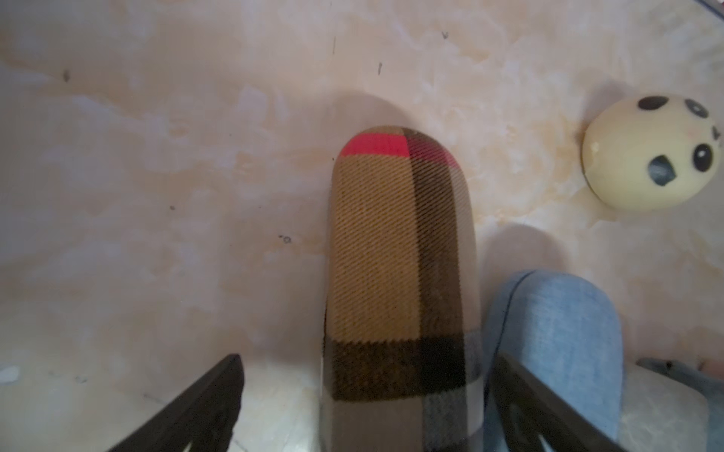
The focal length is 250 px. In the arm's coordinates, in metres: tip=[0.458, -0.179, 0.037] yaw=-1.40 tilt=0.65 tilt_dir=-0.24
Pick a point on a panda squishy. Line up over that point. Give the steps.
Panda squishy: pixel (651, 157)
Going straight down, the gripper lands at: (365, 367)
Error right in the image ≈ 0.159 m
Error up in the image ≈ 0.087 m
Image right, in the arm's axes = (cos(yaw), sin(yaw)) = (cos(-1.40), sin(-1.40)) = (0.170, -0.985)
Image up, in the arm's axes = (-sin(yaw), cos(yaw)) = (0.985, 0.170)
Move = error right × image right + error up × image up = 0.159 × (0.170, -0.985) + 0.087 × (0.985, 0.170) = (0.113, -0.142) m
Goal = tip + move = (0.458, -0.179) + (0.113, -0.142) = (0.571, -0.321) m
Length of the move = √(0.113² + (-0.142)²) = 0.181 m
Lined up already (within 0.02 m)? 0.181 ≥ 0.02, so no
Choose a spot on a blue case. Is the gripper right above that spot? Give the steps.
Blue case: pixel (557, 332)
Going straight down, the gripper lands at: (365, 367)
Error right in the image ≈ 0.084 m
Error up in the image ≈ 0.008 m
Image right, in the arm's axes = (cos(yaw), sin(yaw)) = (cos(-1.40), sin(-1.40)) = (0.170, -0.985)
Image up, in the arm's axes = (-sin(yaw), cos(yaw)) = (0.985, 0.170)
Move = error right × image right + error up × image up = 0.084 × (0.170, -0.985) + 0.008 × (0.985, 0.170) = (0.022, -0.081) m
Goal = tip + move = (0.458, -0.179) + (0.022, -0.081) = (0.480, -0.260) m
Length of the move = √(0.022² + (-0.081)²) = 0.084 m
Lined up (within 0.02 m)? 0.084 ≥ 0.02, so no
